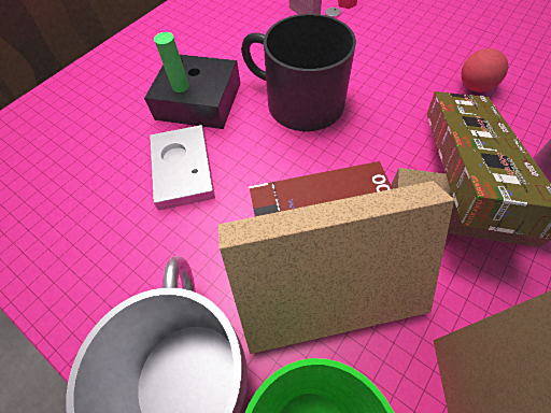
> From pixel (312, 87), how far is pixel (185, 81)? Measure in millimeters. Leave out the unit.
139
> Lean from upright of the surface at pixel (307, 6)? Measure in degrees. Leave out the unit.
0
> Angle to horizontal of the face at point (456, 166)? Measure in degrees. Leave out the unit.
90
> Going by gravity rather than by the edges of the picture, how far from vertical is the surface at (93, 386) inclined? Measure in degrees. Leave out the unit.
1
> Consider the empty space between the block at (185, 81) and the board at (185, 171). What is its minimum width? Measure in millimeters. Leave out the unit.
10
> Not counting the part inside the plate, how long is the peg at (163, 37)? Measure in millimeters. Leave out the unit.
58
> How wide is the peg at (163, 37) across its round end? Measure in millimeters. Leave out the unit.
19
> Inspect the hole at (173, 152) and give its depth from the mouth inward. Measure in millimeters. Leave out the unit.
8
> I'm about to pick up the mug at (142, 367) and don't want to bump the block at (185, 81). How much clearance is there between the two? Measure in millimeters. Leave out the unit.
175
